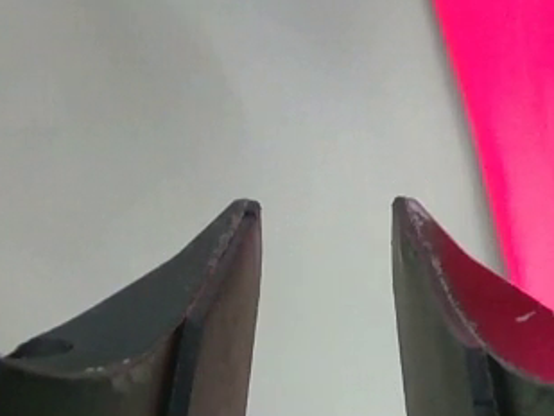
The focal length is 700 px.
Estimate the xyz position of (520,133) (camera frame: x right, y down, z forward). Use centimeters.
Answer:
(7.8, -2.4, 22.0)

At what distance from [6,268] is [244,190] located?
0.280 feet

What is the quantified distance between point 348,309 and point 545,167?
3.32 inches

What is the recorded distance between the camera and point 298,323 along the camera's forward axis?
257mm

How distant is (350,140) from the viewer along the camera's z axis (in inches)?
8.87

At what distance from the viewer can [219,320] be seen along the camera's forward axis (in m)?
0.097

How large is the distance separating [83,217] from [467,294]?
0.169m

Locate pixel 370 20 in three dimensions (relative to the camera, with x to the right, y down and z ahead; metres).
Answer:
(0.028, -0.057, 0.208)

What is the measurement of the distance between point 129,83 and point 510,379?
0.180 m

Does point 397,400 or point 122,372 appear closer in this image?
point 122,372

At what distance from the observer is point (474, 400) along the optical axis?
2.58 inches

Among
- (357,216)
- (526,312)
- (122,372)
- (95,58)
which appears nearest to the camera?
(122,372)

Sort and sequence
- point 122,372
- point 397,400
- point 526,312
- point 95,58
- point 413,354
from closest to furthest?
point 122,372, point 526,312, point 413,354, point 95,58, point 397,400

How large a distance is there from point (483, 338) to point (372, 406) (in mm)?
207

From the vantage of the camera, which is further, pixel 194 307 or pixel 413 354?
pixel 413 354

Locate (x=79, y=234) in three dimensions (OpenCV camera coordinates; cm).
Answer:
(-6.5, 0.8, 23.9)

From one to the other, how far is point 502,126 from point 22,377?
198 millimetres

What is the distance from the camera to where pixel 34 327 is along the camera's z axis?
0.255m

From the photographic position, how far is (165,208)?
235 mm

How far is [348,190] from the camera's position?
0.765 ft

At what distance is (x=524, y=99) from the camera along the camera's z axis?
213 mm

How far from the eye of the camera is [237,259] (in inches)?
4.47

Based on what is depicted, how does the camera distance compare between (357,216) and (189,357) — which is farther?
(357,216)
